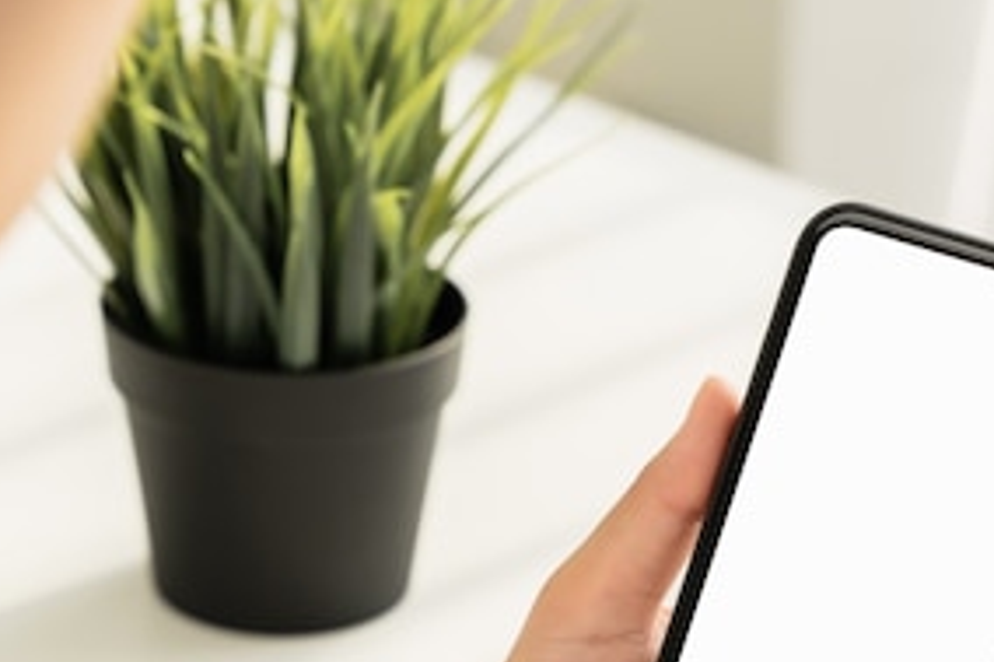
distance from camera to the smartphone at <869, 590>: 863 mm.
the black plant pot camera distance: 988 mm.
